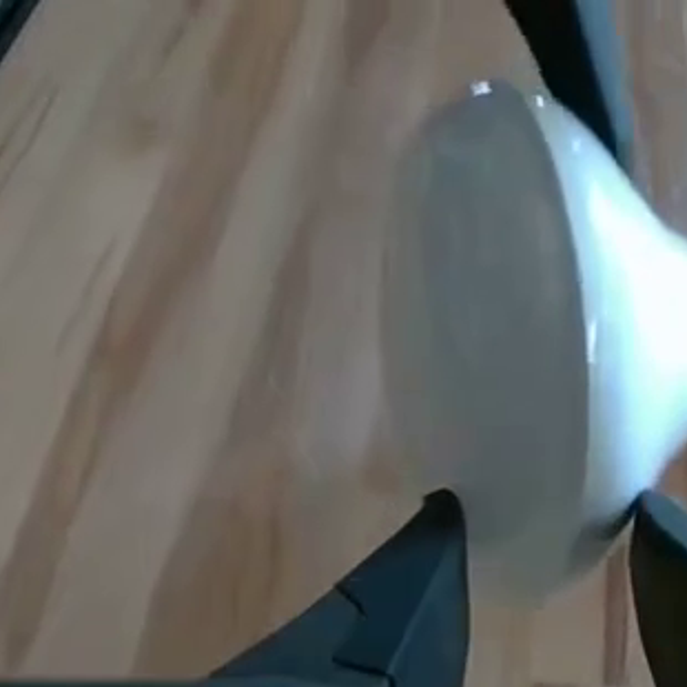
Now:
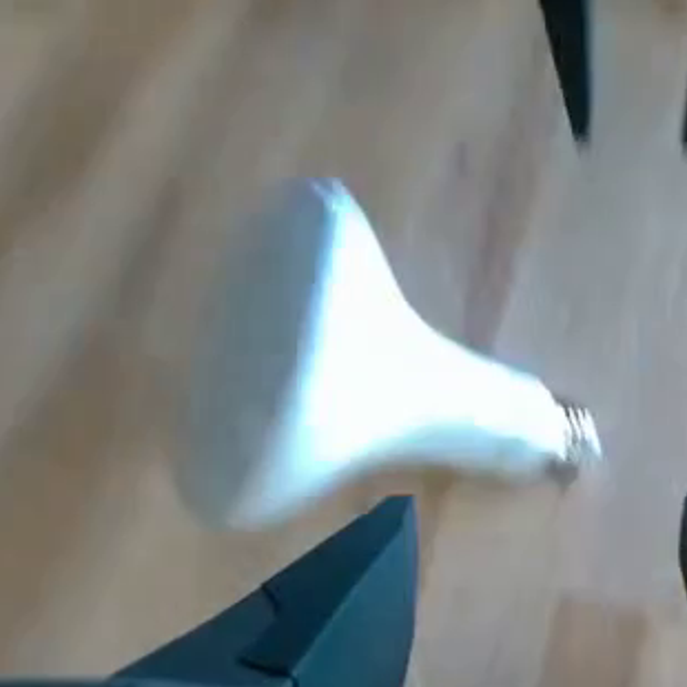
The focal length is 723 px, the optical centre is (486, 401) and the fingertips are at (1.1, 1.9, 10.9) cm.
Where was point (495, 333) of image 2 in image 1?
out of view
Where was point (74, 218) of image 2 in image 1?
[208, 299]
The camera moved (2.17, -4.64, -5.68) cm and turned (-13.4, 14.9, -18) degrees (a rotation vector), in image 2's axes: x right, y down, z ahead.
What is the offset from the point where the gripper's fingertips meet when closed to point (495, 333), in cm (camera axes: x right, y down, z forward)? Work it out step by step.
Same point in image 1: out of view, so can't triangulate
Depth ~ 24.5 cm
Right of the camera = (x - centre x) * depth / focal length = (495 - 486) * 24.5 / 723 = 0.3 cm
Down from the camera = (y - centre y) * depth / focal length = (333 - 401) * 24.5 / 723 = -2.3 cm
From the fingertips = (right, down, depth) - fingertips = (0.3, -2.3, 24.5) - (1.1, 1.9, 10.9) = (-0.8, -4.2, 13.6) cm
If I closed now, would that point be between the fingertips? no
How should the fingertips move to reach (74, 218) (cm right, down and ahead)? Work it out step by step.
Same point in image 1: (208, 299)
Lens distortion: small
With the camera's turn undone = (208, 299) rotated by (13.4, -14.9, 18) degrees = (18, -50)
Shift in y = -50 - 218 = -268 px
Pixels from centre = -50 - 401 = -451 px
Depth = (focal length * move down - pixels from centre * move ahead) / shift = (723 * (-4.64) - (-451) * (-5.68)) / (-268) = (-3354.72 - 2561.68) / (-268) = -5916.4 / (-268) = 22.1 cm
Right of the camera ~ -12.7 cm
Down from the camera ~ -5.7 cm
From the fingertips = (right, down, depth) - fingertips = (-12.7, -5.7, 22.1) - (1.1, 1.9, 10.9) = (-13.8, -7.6, 11.2) cm
If I closed now, would that point be between the fingertips? no
